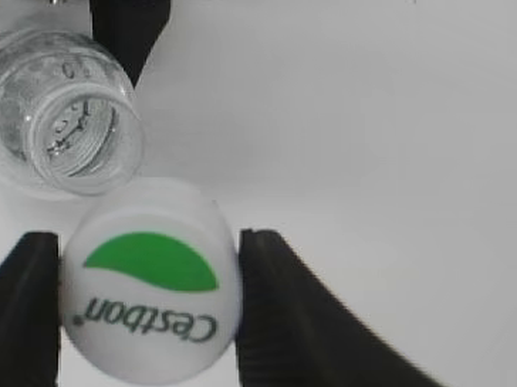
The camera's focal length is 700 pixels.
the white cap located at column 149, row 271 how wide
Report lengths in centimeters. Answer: 2.9 centimeters, roughly.
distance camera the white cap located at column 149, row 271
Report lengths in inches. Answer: It's about 4.3 inches away.
